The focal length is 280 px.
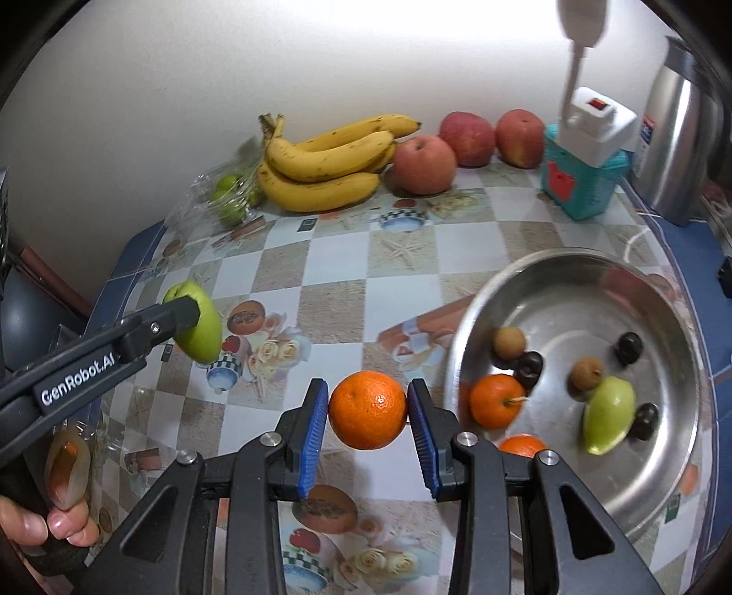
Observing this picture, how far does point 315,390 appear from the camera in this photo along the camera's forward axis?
0.110 m

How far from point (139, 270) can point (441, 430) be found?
2.016ft

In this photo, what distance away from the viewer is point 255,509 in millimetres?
50

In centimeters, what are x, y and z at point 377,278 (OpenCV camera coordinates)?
(1.2, -3.3, 25.6)

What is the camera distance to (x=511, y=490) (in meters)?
0.064

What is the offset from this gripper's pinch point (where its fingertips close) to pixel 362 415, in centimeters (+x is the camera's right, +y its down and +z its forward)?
(-0.2, 0.5, -1.9)

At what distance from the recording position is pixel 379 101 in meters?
0.316

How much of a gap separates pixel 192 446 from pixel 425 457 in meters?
0.256

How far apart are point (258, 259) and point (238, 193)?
107 mm

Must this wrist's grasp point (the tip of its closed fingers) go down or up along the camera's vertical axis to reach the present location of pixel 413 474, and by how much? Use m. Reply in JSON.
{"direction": "down", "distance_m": 0.075}

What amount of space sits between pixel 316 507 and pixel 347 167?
0.333 m

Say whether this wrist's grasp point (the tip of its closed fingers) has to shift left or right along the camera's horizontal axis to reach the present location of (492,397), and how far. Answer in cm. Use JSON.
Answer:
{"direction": "right", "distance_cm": 7.8}

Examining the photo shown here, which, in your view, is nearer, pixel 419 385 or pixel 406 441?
pixel 419 385

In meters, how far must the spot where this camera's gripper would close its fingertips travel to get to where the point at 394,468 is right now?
0.090

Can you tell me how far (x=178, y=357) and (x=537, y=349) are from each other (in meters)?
0.374

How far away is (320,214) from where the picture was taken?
0.330 metres

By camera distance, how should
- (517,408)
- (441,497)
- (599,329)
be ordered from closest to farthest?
(441,497), (517,408), (599,329)

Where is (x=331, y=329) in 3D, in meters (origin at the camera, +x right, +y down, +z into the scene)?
(-0.029, 0.013, 0.245)

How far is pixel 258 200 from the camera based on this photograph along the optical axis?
37.5 centimetres

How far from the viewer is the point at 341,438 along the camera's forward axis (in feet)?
0.385

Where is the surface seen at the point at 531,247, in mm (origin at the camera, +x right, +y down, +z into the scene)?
(160, -64, 229)

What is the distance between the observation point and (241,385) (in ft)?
0.798

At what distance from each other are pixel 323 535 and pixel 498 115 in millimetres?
530

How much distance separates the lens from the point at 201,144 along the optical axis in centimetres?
37.6

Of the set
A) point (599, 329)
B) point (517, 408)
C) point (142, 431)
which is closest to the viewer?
point (517, 408)

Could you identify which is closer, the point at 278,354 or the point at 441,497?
the point at 441,497

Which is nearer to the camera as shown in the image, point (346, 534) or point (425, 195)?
point (346, 534)
